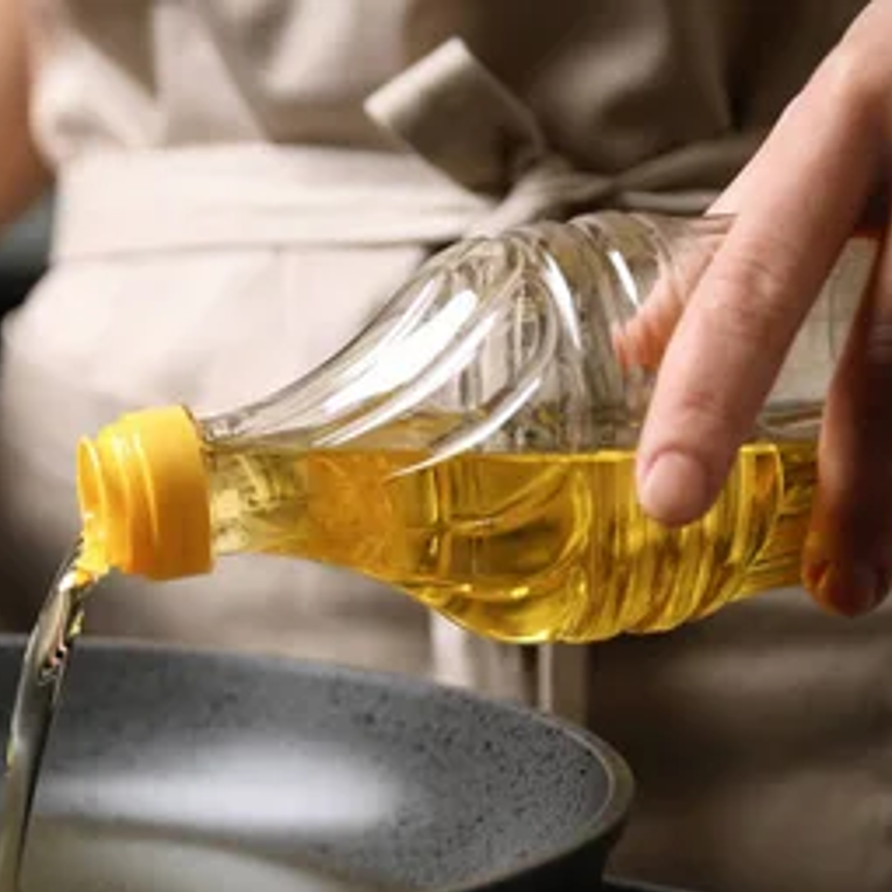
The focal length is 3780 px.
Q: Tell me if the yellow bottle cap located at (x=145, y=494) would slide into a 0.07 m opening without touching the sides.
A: yes
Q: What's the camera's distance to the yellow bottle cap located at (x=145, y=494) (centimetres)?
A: 71.1 cm.
